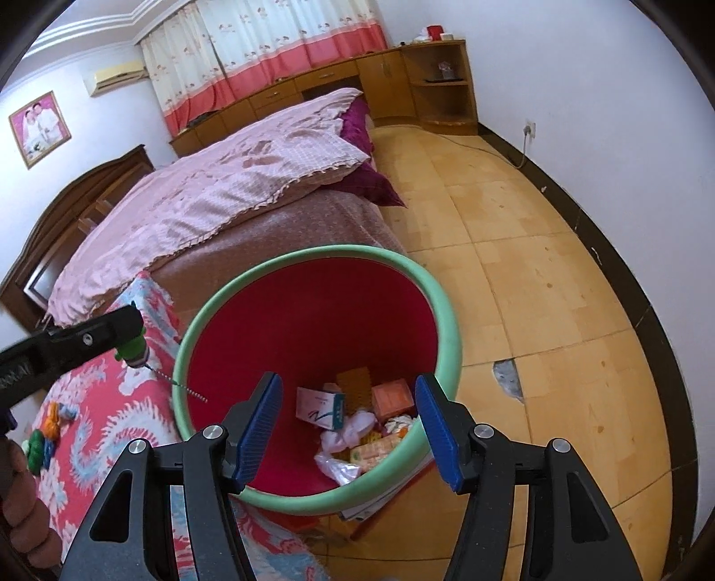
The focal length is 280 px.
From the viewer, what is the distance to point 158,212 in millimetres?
942

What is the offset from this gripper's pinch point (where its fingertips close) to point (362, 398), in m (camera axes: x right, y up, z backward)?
(0.016, -0.104, -0.274)

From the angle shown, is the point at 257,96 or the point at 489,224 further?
the point at 257,96

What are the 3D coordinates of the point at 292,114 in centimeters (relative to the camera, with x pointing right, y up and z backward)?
(-34.5, 111.8, -130.6)

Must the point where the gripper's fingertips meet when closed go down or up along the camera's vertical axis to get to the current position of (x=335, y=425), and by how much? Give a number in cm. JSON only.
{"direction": "down", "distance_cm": 11.8}

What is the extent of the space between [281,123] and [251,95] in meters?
1.67

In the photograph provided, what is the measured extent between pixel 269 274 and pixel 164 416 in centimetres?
17.9

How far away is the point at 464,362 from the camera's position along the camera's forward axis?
69.8 cm

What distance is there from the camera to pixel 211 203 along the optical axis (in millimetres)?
607

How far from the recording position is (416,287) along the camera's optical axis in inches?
8.49

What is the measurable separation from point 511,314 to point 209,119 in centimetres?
326.0

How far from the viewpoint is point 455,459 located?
6.7 centimetres

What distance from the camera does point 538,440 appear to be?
496 millimetres

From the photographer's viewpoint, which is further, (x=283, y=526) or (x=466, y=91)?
(x=466, y=91)

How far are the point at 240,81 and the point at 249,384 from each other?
330.5 cm

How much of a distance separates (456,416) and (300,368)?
12.83 inches

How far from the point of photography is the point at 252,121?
2277mm

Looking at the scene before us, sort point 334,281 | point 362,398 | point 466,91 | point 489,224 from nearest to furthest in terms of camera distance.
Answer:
1. point 334,281
2. point 362,398
3. point 489,224
4. point 466,91

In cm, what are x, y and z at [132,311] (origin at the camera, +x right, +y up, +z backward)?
(-11.9, -0.3, -11.6)

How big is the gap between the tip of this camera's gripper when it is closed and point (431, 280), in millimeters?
108

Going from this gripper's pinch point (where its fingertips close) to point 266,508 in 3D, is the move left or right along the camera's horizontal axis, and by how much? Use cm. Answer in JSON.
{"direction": "left", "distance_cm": 5.5}

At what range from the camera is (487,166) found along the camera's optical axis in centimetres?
134.1

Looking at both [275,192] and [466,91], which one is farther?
[466,91]

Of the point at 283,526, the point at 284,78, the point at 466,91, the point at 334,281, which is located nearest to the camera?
the point at 283,526

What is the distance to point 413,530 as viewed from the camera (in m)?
0.46

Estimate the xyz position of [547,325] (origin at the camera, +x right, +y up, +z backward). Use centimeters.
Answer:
(58.2, -5.6, -67.3)

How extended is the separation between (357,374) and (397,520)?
0.40 metres
